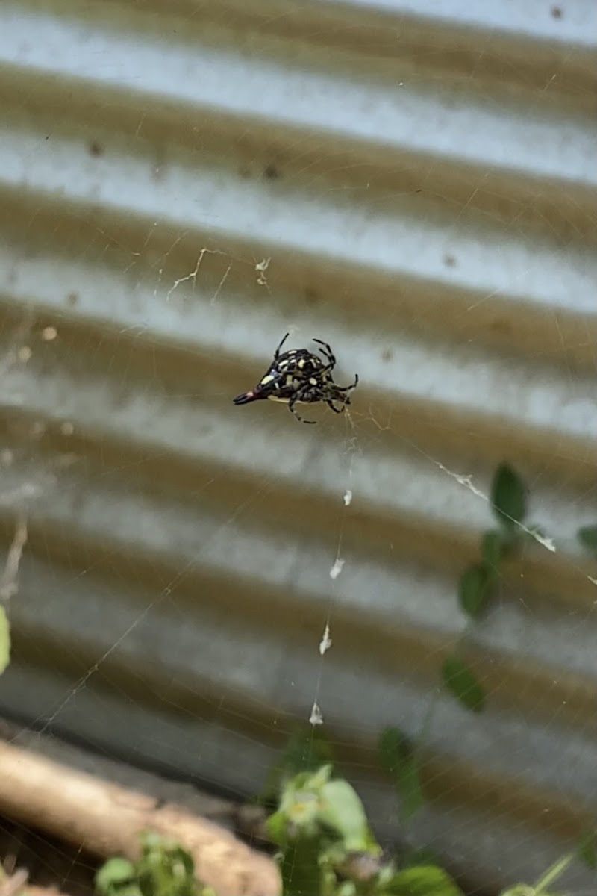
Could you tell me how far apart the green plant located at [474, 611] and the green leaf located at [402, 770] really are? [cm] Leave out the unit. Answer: 10.0
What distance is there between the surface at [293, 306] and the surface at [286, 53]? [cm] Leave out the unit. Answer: 12.8
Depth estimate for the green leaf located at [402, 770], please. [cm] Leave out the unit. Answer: 69.6
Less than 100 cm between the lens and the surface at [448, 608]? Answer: yes
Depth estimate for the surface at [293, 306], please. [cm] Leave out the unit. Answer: 66.5
